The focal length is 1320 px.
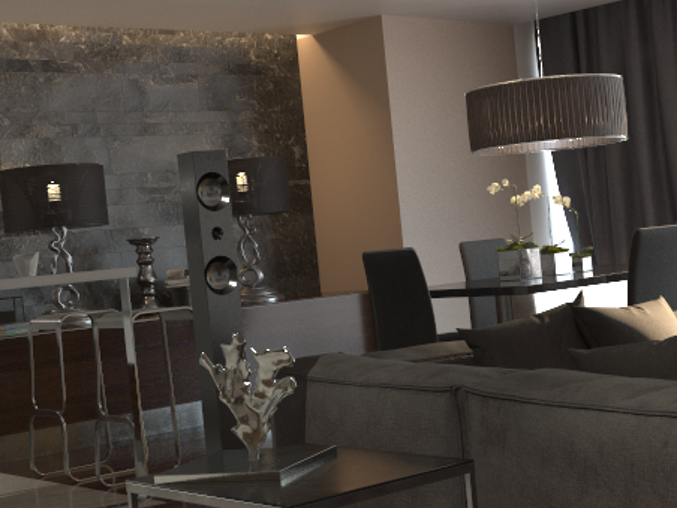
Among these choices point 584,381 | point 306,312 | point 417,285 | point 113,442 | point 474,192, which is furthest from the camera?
point 474,192

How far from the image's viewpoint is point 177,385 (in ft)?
26.2

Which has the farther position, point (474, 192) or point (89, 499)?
point (474, 192)

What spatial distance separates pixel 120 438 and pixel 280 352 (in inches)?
206

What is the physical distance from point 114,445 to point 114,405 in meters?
0.25

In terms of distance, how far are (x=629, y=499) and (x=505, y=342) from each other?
1503 millimetres

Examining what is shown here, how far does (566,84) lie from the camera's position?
20.4ft

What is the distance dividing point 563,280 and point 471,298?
1574mm

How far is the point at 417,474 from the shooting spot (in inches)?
99.5

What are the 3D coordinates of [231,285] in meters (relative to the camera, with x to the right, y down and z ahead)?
(-0.26, 0.08, 3.25)

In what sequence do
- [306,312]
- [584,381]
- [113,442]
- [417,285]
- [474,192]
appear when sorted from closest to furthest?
[584,381] < [417,285] < [113,442] < [306,312] < [474,192]

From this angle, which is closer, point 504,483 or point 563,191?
point 504,483

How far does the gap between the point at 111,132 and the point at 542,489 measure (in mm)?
6406

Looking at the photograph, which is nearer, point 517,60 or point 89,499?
point 89,499

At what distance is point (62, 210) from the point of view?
771 cm

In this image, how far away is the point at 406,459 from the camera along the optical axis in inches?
106

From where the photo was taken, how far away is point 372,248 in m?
9.00

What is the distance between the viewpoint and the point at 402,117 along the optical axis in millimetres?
8802

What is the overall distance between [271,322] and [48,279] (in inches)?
120

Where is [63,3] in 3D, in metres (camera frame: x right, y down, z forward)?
(-1.53, -1.40, 7.58)

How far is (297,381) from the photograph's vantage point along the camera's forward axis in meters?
3.67

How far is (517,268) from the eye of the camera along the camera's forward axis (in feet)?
20.8

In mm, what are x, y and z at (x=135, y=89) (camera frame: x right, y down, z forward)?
(-1302, -1067, 8714)
